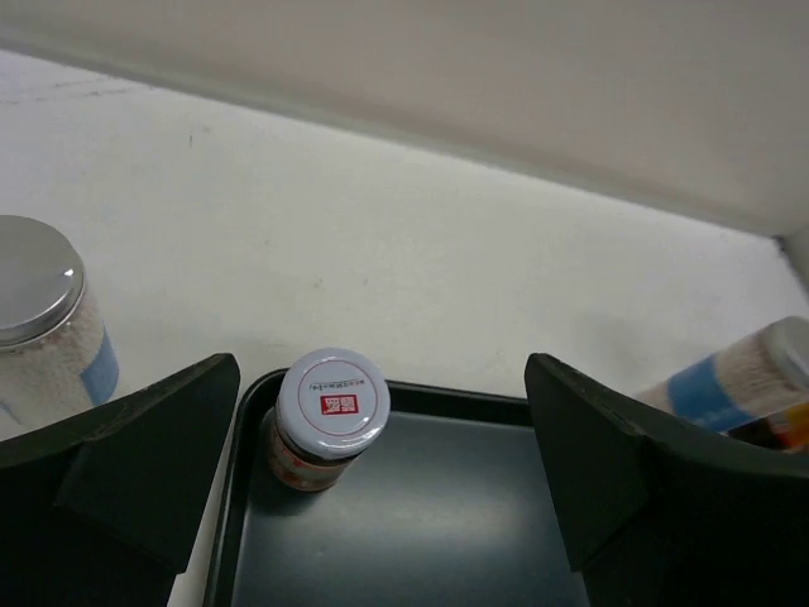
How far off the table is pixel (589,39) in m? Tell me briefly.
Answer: It's 0.16 metres up.
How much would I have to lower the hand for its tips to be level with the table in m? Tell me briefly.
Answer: I'd estimate 0.22 metres.
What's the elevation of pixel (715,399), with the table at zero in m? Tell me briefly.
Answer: Its height is 0.08 metres.
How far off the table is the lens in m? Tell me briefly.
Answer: It's 0.35 metres up.
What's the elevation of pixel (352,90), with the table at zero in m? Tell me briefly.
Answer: Its height is 0.03 metres.
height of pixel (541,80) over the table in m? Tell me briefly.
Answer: It's 0.10 metres up.
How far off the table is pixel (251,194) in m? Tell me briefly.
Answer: It's 0.00 metres up.
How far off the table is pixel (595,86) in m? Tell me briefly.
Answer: Its height is 0.11 metres.
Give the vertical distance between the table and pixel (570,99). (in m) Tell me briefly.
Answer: It's 0.09 metres up.
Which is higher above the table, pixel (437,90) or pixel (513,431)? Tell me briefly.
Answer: It's pixel (437,90).
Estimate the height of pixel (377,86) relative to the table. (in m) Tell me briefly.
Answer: Its height is 0.04 metres.
